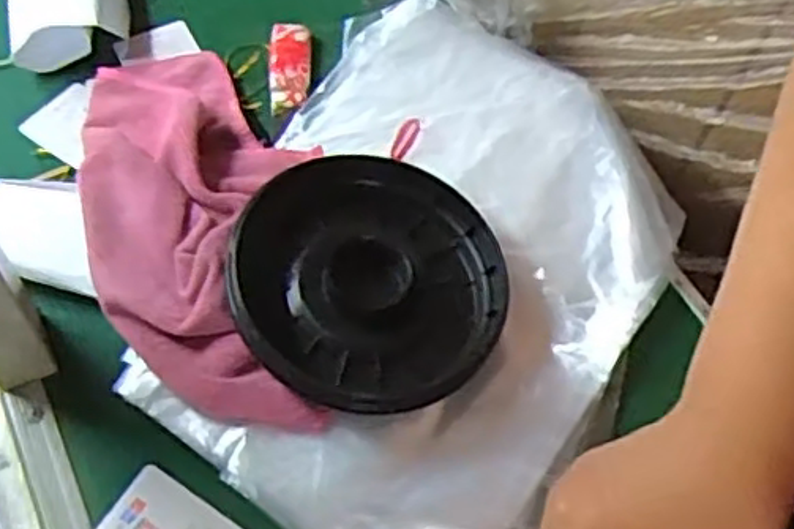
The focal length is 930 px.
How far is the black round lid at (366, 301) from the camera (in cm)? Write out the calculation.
Endpoints: (225, 285), (509, 285)
Actual size ≈ 14.7 cm
Size in the image = 509 - 225 = 284 px
Depth = focal length · actual size / size in the image = 930 · 14.7 / 284 = 48.1 cm
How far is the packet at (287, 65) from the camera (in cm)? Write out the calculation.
Endpoints: (290, 23), (290, 115)
Actual size ≈ 5.8 cm
Size in the image = 115 - 23 = 92 px
Depth = focal length · actual size / size in the image = 930 · 5.8 / 92 = 58.6 cm
